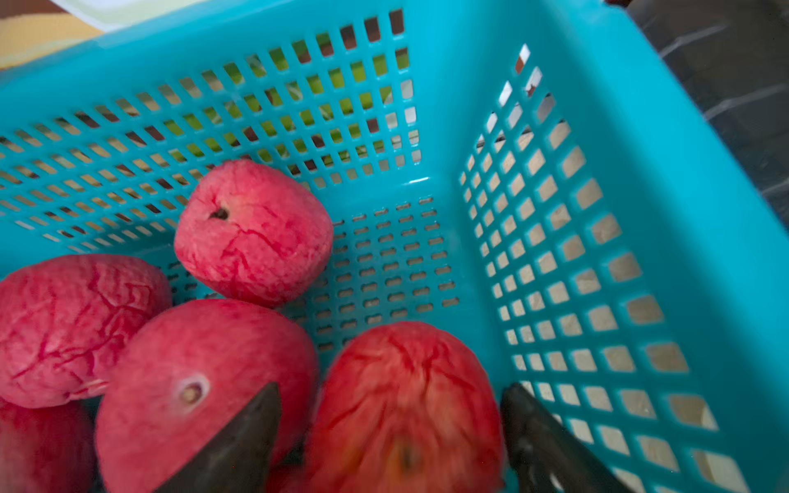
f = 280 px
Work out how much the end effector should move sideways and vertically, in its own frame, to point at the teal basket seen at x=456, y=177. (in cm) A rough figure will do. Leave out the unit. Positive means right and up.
[4, 5]

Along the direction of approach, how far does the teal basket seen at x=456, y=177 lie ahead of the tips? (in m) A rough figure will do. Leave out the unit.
0.10

